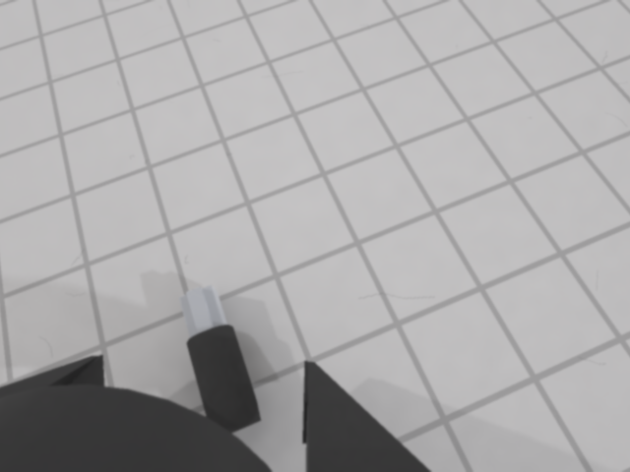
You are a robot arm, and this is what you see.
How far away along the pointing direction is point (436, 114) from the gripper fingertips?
0.062 meters.
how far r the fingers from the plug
0.007 meters.
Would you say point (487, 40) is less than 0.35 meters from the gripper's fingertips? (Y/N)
Y.
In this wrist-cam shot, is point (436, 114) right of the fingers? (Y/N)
Y.
